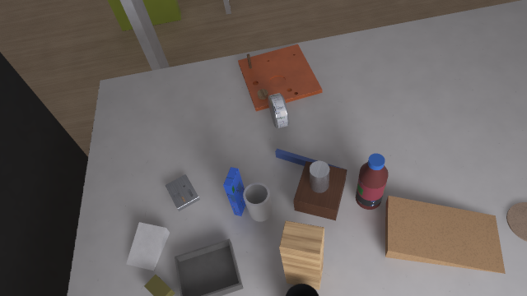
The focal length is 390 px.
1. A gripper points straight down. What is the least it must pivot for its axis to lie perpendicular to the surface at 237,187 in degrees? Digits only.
90
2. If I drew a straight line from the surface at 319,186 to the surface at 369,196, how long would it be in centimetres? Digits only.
10
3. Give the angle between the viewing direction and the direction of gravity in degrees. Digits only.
37
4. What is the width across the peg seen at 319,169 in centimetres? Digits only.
4
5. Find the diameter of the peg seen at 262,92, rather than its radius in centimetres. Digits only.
3
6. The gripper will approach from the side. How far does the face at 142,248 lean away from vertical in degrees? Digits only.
74
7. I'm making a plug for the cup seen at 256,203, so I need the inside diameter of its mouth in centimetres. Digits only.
5
